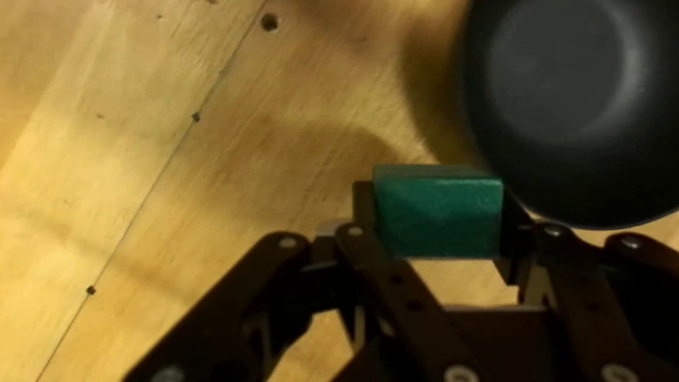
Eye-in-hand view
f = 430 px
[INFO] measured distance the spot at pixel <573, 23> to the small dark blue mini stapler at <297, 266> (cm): small dark blue mini stapler not visible
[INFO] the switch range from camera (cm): no switch visible
